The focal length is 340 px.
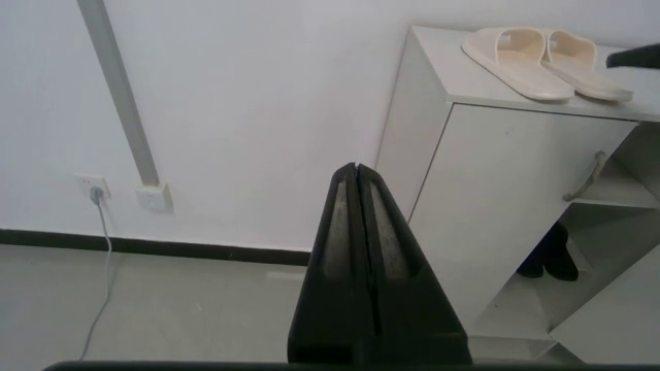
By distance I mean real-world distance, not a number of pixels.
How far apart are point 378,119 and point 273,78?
8.80 inches

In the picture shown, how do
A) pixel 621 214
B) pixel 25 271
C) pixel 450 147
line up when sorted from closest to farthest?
pixel 450 147, pixel 621 214, pixel 25 271

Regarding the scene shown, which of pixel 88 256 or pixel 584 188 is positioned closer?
pixel 584 188

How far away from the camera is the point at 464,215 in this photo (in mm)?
486

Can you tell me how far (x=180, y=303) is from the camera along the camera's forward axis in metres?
0.92

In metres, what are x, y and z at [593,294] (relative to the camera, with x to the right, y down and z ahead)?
(0.556, 0.218, 0.702)

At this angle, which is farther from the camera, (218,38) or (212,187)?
(212,187)

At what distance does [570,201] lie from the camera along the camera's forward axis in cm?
47.5

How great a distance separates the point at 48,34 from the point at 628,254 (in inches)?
44.82

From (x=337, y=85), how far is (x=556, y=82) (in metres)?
0.36

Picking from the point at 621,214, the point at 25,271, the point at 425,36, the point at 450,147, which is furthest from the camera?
the point at 25,271

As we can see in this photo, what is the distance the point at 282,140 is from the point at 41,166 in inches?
23.18

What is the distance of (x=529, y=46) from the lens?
1.482 ft

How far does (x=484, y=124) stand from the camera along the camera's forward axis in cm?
38.3

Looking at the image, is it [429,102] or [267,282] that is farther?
[267,282]

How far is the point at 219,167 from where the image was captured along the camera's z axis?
2.573 ft

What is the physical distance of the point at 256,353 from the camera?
0.84 m

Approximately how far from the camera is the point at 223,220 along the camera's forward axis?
0.91 metres

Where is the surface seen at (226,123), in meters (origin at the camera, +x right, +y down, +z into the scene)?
(-0.212, -0.140, 0.705)

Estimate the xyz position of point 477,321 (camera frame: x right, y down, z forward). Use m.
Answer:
(0.367, 0.320, 0.823)

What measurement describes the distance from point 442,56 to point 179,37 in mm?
447

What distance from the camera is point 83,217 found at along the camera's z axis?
92.2 cm

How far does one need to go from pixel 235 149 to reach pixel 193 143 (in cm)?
9.2
